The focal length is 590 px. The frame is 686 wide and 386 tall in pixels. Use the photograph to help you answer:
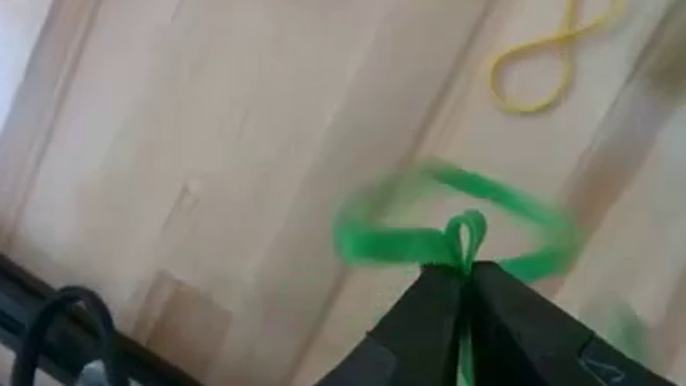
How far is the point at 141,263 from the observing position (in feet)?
0.842

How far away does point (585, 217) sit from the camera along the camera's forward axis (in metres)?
0.202

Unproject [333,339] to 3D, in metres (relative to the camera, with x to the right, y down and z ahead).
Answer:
(-0.003, 0.057, 0.234)

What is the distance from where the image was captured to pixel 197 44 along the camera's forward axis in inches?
9.47

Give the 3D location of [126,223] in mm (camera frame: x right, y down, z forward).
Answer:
(-89, 12, 257)

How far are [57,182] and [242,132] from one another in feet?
0.291

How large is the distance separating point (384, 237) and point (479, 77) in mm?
69

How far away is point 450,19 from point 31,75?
179mm

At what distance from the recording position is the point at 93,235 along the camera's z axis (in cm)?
26.2

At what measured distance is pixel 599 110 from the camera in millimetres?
197

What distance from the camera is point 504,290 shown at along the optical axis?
8.9 cm

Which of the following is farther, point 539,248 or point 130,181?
point 130,181

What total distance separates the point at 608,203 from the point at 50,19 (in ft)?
0.776

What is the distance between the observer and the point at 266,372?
9.60 inches

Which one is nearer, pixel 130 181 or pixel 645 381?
pixel 645 381

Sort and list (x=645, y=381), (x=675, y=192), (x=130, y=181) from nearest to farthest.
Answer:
1. (x=645, y=381)
2. (x=675, y=192)
3. (x=130, y=181)

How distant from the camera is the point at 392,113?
8.65 inches

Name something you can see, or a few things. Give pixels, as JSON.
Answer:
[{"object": "green band", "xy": [450, 235]}]
